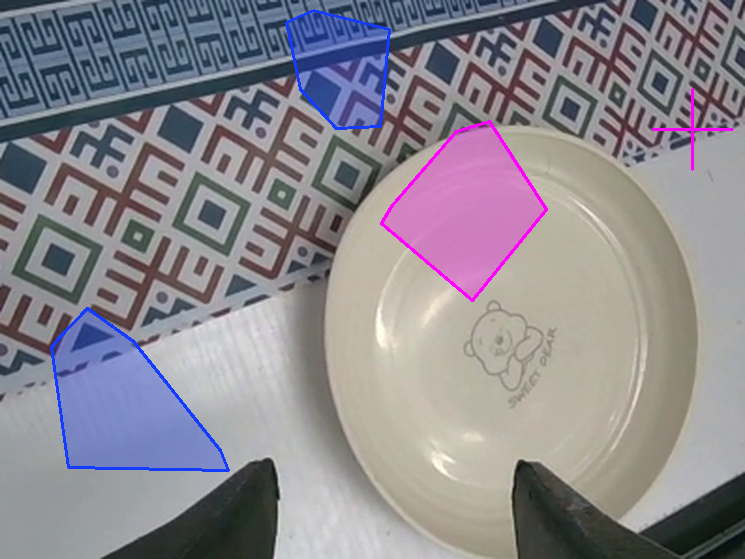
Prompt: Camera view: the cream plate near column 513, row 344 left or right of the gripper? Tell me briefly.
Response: Should be right.

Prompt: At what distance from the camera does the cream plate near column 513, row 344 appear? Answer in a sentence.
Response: That's 36.1 centimetres.

